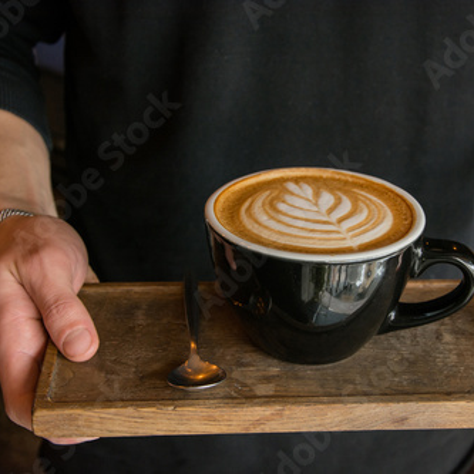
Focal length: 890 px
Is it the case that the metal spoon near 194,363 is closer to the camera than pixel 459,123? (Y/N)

Y.

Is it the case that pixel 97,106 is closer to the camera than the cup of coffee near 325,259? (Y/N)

N.

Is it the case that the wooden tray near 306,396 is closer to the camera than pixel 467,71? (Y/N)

Y.

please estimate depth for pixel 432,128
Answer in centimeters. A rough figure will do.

Roughly 67 cm.

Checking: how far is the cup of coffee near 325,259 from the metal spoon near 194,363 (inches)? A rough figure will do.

Roughly 4 in.

